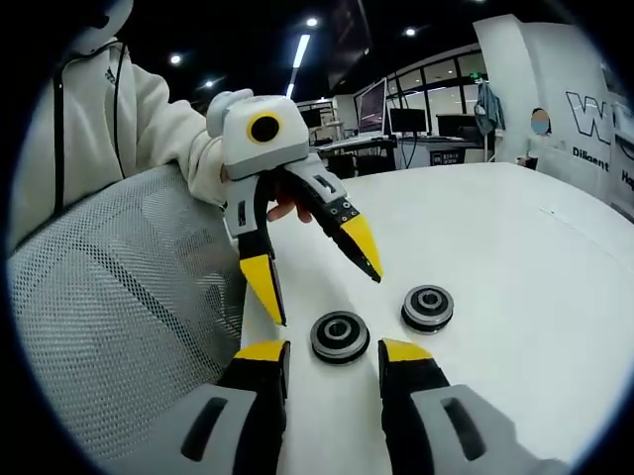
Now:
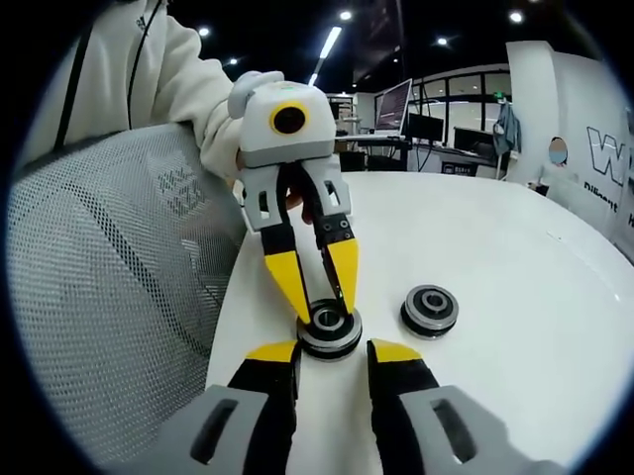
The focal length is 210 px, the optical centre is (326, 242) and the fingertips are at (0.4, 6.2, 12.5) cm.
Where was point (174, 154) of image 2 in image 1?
[168, 195]
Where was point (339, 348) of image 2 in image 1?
[348, 354]
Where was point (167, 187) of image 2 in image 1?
[168, 228]
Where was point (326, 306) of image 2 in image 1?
[334, 318]
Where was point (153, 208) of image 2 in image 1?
[160, 251]
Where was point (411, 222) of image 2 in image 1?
[404, 223]
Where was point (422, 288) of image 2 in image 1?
[418, 289]
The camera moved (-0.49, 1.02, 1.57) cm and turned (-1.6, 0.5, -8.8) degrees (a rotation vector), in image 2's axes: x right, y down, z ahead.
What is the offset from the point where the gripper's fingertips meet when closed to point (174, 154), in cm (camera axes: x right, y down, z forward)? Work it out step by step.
In image 1: (168, 195)
Lens distortion: too large to triangulate
Estimated depth ≈ 19.0 cm
Right of the camera ≈ -18.5 cm
Down from the camera ≈ -10.7 cm
From the fingertips = (right, down, depth) − fingertips = (-18.5, -10.7, 19.0) − (0.4, 6.2, 12.5) = (-18.9, -16.9, 6.5) cm
Would closing now pinch that exact spot? no
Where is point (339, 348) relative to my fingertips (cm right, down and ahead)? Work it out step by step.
In image 1: (348, 354)
Lens distortion: large, but it mostly cancels out here
Without the rotation = (348, 354) rotated by (1.6, -0.5, 8.8) degrees = (329, 348)
Parallax in x = 329 − 339 = -10 px
Pixels from centre = 329 − 326 = 3 px
Depth = (focal length × move right − pixels from centre × move ahead) ÷ parallax = (210 × (-0.49) − 3 × 1.57) ÷ (-10) = (-102.9 − 4.71) ÷ (-10) = -107.61 ÷ (-10) = 10.8 cm
Right of the camera ≈ 0.7 cm
Down from the camera ≈ 6.0 cm
From the fingertips = (right, down, depth) − fingertips = (0.7, 6.0, 10.8) − (0.4, 6.2, 12.5) = (0.3, -0.2, -1.7) cm
Would closing now pinch that exact spot? yes
